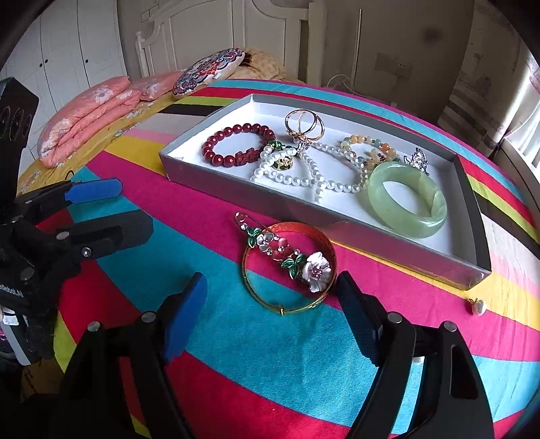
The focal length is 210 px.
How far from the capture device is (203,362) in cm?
9.4

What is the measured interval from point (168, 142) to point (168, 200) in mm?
119

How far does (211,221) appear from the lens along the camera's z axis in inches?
6.09

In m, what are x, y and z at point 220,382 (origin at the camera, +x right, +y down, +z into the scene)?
(-0.028, 0.087, 0.086)

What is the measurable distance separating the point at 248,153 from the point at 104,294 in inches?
6.93

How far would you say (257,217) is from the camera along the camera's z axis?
0.156 meters

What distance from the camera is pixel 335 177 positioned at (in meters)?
0.180

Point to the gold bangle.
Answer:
(290, 267)

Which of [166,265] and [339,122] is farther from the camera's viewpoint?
[339,122]

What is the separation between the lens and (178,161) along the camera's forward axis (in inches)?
6.05

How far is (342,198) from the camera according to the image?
6.45 inches

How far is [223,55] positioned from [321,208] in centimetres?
94.8

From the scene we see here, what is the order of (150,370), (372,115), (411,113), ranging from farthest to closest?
(411,113) → (372,115) → (150,370)

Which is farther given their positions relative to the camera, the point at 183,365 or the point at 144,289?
the point at 144,289

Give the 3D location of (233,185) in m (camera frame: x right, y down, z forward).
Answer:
(-0.027, -0.027, 0.145)

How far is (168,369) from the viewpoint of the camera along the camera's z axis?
0.290ft

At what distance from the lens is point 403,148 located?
20.7cm

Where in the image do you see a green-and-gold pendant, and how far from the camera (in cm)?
(282, 162), 18.2 cm

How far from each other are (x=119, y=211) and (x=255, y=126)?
6.94 inches
